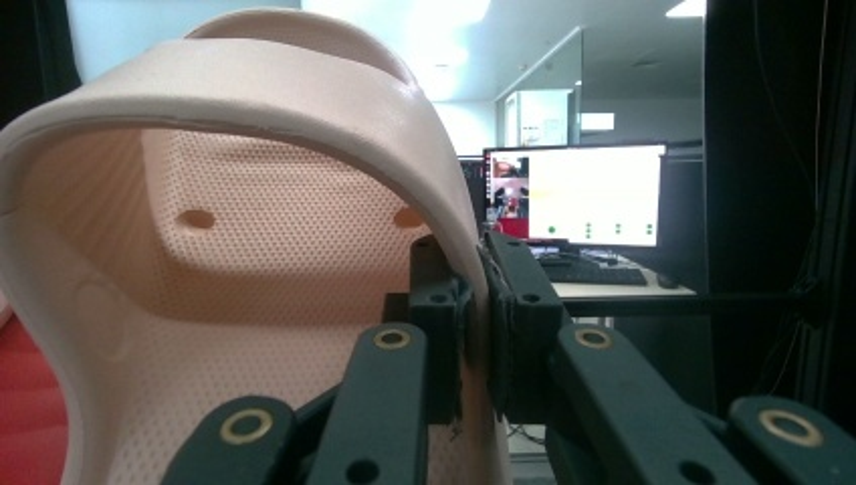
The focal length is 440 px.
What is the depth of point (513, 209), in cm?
161.4
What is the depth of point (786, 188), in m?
0.99
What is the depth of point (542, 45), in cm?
442.3
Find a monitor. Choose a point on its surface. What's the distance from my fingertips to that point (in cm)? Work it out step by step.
Where the fingertips would meet: at (461, 275), depth ≈ 11.2 cm
Monitor: at (572, 195), depth ≈ 153.7 cm
Forward = object depth - fingertip depth = 153.7 - 11.2 = 142.5 cm
Right of the fingertips ≈ 50.4 cm
Down from the fingertips ≈ -17.9 cm
Straight-line distance = sqrt(forward^2 + right^2 + down^2) = sqrt(142.5^2 + 50.4^2 + (-17.9)^2) = 152.2 cm
